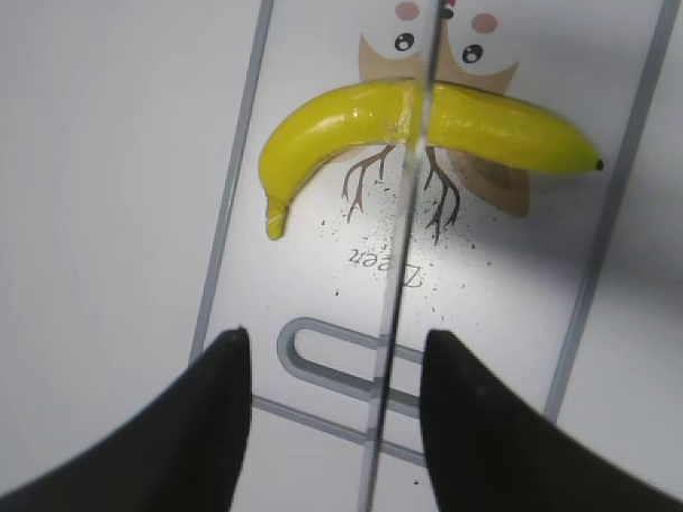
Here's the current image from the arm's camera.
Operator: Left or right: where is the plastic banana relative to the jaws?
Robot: Right.
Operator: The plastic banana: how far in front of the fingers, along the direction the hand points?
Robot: 180 millimeters.
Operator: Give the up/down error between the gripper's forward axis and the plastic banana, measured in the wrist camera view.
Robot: Up: 19 millimeters.
